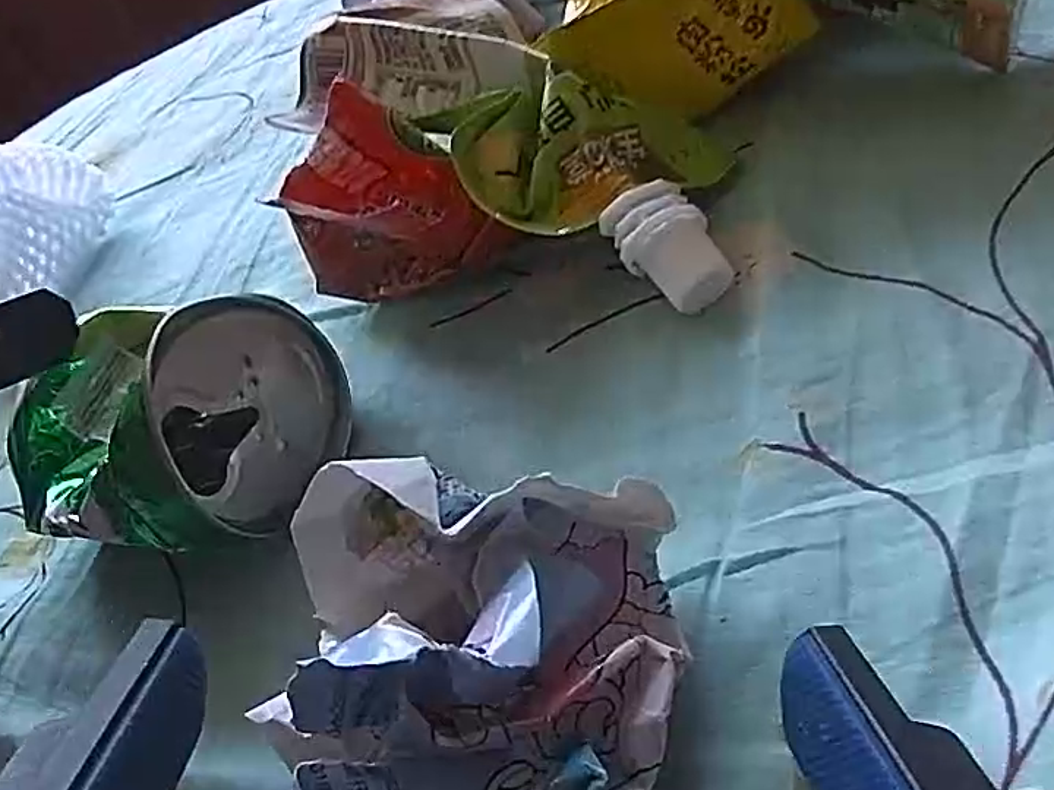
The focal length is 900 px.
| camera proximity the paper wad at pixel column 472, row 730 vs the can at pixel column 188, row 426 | paper wad |
